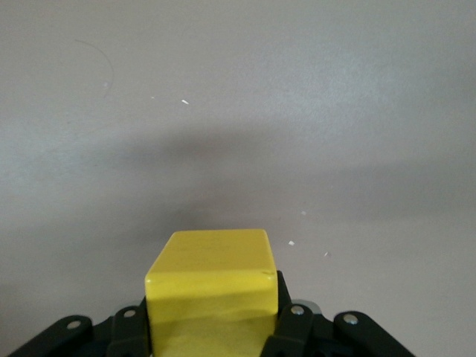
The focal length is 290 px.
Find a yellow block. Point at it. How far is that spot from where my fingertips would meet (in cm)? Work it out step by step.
Where the fingertips would meet: at (220, 284), depth ≈ 16.4 cm
Yellow block: at (212, 279), depth ≈ 10.7 cm
Ahead = object depth - fingertip depth = 10.7 - 16.4 = -5.7 cm
Right of the fingertips ≈ 0.1 cm
Down from the fingertips ≈ -2.3 cm
Straight-line distance = √(ahead² + right² + down²) = √((-5.7)² + 0.1² + (-2.3)²) = 6.1 cm
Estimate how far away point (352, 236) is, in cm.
27.9
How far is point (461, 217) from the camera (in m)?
0.268
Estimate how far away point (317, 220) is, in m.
0.279
